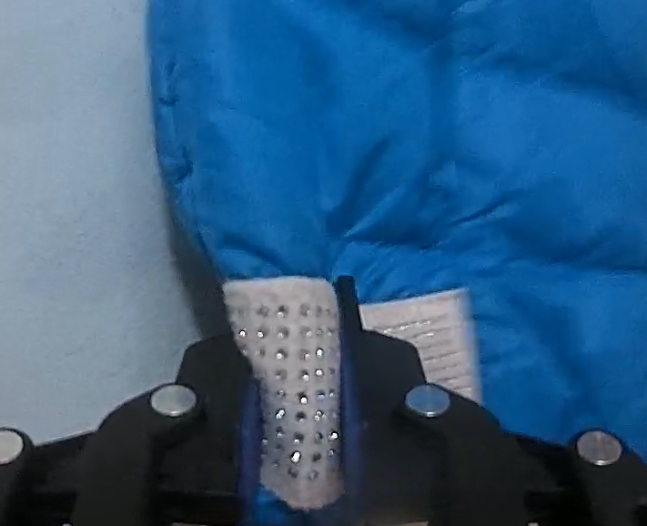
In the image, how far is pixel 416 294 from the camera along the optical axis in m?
0.148

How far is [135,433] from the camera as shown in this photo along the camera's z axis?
7.2cm

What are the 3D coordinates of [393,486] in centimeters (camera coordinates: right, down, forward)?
(1.0, 3.1, 7.1)

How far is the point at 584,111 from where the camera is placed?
0.173 meters

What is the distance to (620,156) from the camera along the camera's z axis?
176 millimetres

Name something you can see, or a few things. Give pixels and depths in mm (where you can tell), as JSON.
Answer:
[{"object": "white studded hem band", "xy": [293, 382]}, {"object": "blue puffer jacket", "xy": [480, 18], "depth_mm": 160}]

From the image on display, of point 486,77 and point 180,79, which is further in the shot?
point 486,77

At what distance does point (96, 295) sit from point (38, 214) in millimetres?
26

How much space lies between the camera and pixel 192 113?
114mm

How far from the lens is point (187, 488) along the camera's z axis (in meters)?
0.067

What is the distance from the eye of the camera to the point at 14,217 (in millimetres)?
132

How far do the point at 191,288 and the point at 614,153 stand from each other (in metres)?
0.147

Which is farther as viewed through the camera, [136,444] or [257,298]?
[257,298]

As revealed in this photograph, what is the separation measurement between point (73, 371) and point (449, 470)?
4.15 inches

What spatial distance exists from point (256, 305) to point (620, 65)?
163 millimetres

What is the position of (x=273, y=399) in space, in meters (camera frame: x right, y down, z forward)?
(-0.009, 0.024, 0.096)

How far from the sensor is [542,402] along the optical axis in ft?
0.516

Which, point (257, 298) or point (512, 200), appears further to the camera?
point (512, 200)
